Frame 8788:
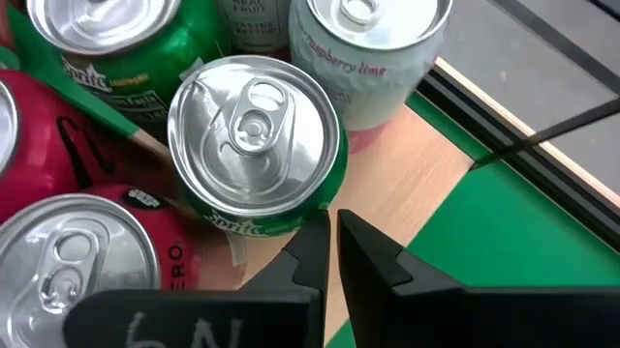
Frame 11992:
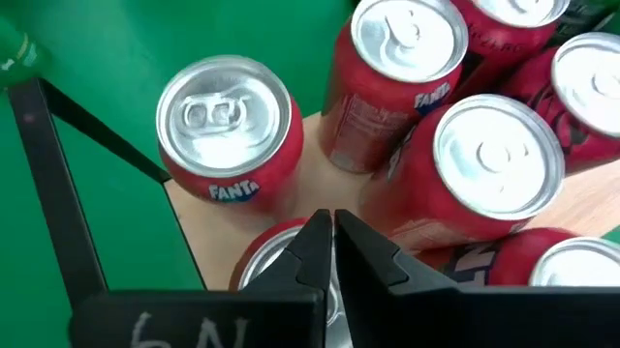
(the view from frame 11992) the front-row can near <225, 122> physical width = 0.061 metres
